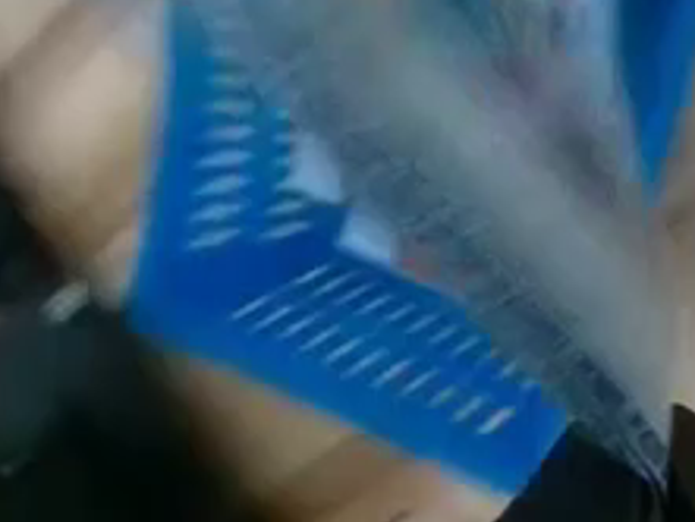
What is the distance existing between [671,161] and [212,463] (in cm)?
17.0

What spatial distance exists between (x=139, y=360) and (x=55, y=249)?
0.164ft

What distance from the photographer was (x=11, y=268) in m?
0.345

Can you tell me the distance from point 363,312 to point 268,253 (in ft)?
0.101

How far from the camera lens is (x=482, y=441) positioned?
0.720 ft

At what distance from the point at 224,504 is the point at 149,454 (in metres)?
0.027

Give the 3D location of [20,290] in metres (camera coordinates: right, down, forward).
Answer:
(-0.099, 0.010, 0.343)

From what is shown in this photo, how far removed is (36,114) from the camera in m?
0.348

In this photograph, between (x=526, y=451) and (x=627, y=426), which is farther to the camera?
(x=526, y=451)

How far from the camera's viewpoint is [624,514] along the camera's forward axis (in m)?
0.076

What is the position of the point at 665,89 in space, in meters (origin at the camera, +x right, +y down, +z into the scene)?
(0.063, -0.034, 0.194)

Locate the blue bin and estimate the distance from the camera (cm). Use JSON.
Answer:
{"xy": [378, 356], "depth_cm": 24.9}

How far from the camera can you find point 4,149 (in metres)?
0.358

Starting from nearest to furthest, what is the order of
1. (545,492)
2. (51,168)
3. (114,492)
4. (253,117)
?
(545,492) < (253,117) < (114,492) < (51,168)

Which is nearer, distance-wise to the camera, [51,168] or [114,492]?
[114,492]

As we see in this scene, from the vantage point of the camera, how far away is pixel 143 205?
330 mm

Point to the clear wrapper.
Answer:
(614,404)

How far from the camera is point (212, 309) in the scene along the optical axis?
261mm

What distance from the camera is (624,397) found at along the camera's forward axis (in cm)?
9.0

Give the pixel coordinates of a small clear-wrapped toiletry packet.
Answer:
(400, 4)
